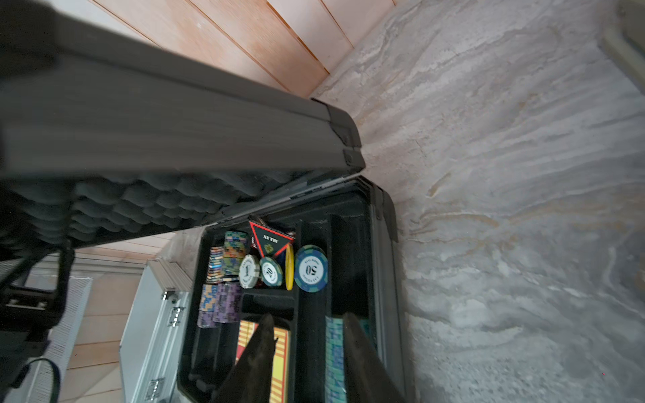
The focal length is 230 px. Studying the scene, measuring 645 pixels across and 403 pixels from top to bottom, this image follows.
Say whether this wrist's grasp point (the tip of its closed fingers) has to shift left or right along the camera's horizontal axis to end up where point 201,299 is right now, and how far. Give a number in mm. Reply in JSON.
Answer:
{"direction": "left", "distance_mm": 158}

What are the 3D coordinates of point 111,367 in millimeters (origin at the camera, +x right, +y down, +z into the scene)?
(-601, 479, 682)

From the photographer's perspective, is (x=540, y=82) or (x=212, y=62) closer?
(x=540, y=82)

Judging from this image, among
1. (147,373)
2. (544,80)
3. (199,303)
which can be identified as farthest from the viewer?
(147,373)

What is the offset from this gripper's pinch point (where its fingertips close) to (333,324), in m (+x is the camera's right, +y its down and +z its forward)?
(0.020, 0.053, 0.102)

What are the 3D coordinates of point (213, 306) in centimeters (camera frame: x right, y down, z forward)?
(-13.6, 14.2, 31.8)

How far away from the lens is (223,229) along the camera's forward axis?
35.3cm

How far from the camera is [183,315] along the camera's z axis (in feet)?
1.347

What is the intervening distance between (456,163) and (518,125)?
0.148ft

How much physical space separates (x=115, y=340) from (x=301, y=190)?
2.964 ft

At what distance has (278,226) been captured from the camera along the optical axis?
290 millimetres

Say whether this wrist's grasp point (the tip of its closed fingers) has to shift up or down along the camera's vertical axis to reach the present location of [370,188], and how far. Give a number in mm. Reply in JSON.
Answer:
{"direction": "up", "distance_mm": 58}

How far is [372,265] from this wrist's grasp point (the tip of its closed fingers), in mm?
90

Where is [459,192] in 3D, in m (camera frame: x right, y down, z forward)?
(0.122, -0.004, 0.182)

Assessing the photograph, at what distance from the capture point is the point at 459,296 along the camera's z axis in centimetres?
16.5

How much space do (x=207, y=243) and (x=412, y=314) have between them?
1.030 ft

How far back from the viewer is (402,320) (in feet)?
0.591

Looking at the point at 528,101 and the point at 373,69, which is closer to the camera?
the point at 528,101

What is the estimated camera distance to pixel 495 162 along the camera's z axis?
171mm

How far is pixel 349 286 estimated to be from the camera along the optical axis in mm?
210

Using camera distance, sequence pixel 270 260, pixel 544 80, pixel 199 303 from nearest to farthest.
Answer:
pixel 544 80 → pixel 270 260 → pixel 199 303

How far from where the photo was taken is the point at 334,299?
0.206 m

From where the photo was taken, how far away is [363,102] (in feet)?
0.926

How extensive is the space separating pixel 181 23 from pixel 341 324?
391mm

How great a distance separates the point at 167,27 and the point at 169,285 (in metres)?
0.395

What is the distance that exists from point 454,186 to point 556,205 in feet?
0.192

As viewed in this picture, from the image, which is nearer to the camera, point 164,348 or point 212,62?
point 212,62
